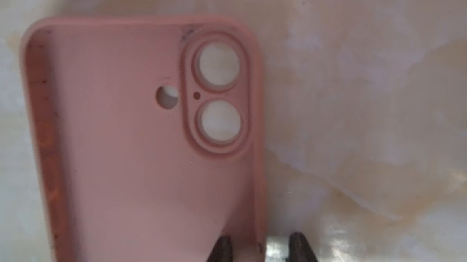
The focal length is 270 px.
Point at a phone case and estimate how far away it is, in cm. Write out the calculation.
Pixel: (147, 188)
Endpoints: (41, 183), (263, 179)
Size in pixels = √((263 − 41)² + (183 − 179)²) = 222 px
Actual size ≈ 8.0 cm
Depth = focal length × actual size ÷ size in pixels = 270 × 8.0 ÷ 222 = 9.7 cm
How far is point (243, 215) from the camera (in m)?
0.09
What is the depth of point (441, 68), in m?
0.08
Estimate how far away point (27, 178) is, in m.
0.10
